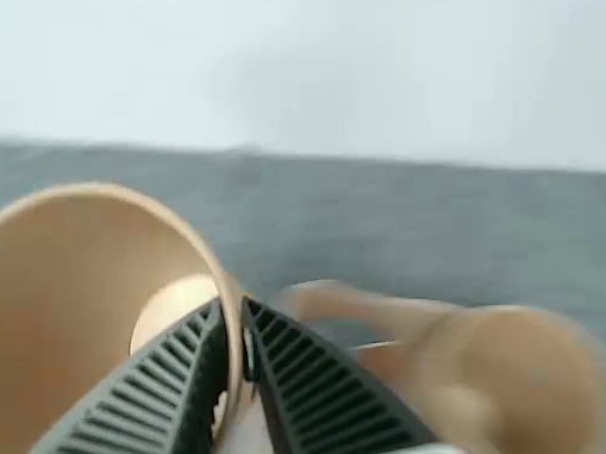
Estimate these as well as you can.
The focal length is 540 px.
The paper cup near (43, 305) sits 16 centimeters from the camera.
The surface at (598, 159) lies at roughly 55 centimeters from the camera.
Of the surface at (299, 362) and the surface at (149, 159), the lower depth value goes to the surface at (299, 362).
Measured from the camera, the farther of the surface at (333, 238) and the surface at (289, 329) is the surface at (333, 238).
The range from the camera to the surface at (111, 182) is 48 centimeters.
